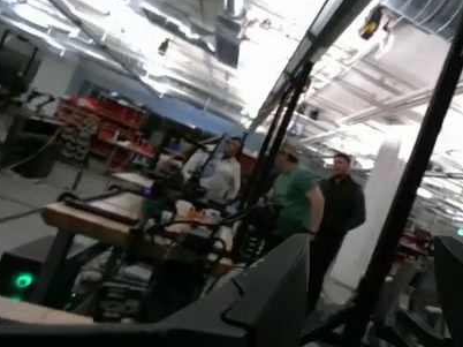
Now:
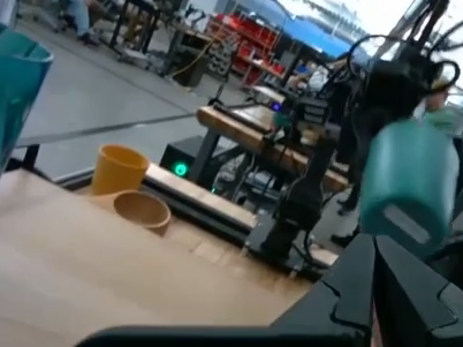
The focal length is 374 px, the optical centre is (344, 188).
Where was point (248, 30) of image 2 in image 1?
[108, 111]
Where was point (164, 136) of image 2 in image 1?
[0, 242]
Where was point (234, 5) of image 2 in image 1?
[90, 86]
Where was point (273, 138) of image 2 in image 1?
[142, 229]
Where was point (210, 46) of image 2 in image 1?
[62, 131]
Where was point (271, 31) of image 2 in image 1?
[136, 111]
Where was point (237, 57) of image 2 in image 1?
[98, 140]
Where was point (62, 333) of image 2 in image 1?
out of view
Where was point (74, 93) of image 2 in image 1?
out of view
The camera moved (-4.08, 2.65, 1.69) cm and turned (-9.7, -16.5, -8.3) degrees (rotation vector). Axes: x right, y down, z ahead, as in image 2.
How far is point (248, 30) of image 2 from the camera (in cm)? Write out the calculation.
Same point in image 1: (108, 111)
Lens distortion: small
Without the rotation = (108, 111) rotated by (9.7, 16.5, 8.3) degrees = (247, 32)
Disparity in y = 32 - 30 = 2 px, too small to triangulate
Depth by eye ~ 503.1 cm
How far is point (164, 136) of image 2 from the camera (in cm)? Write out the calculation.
Same point in image 1: (0, 242)
Lens distortion: too large to triangulate
Depth by eye ~ 363.3 cm
